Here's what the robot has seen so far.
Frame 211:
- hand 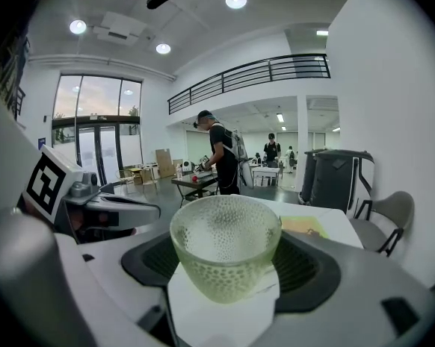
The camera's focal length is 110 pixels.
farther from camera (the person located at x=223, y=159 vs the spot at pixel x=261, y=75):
the spot at pixel x=261, y=75
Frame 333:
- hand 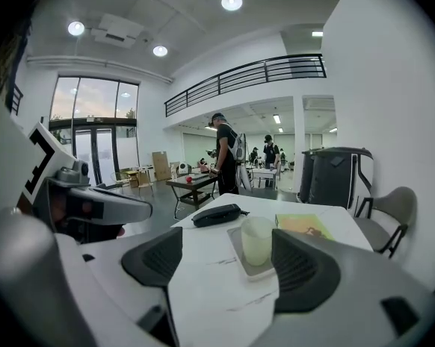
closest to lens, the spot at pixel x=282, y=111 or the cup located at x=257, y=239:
the cup located at x=257, y=239
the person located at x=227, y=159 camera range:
1.41 m
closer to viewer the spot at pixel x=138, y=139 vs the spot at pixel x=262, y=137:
the spot at pixel x=138, y=139
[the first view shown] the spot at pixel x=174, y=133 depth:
5.63 m
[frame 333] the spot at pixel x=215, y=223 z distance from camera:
0.41 m
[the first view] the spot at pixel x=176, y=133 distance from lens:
5.68 m
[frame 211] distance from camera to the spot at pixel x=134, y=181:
4.03 m
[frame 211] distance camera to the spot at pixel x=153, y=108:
4.53 m
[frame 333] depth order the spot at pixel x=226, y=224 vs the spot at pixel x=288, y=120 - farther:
the spot at pixel x=288, y=120
